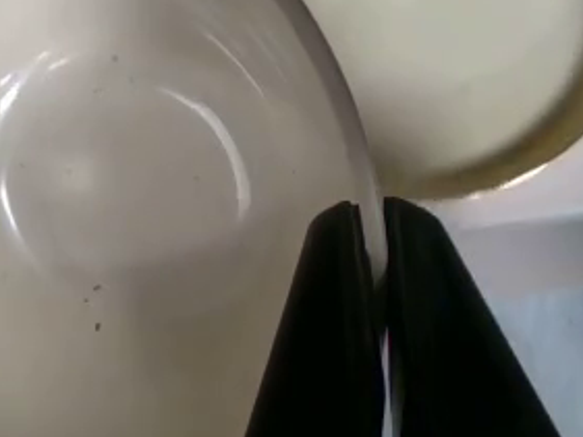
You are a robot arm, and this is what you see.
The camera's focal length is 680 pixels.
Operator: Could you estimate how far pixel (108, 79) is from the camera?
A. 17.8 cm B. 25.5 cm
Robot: A
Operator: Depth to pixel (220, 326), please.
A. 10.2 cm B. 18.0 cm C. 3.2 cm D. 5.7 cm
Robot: B
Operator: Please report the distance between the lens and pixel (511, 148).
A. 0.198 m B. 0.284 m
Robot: B
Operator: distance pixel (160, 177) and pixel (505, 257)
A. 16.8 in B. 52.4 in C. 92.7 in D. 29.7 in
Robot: A
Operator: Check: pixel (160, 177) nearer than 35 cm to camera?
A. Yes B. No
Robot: A
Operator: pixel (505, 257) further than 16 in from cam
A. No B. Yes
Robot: B
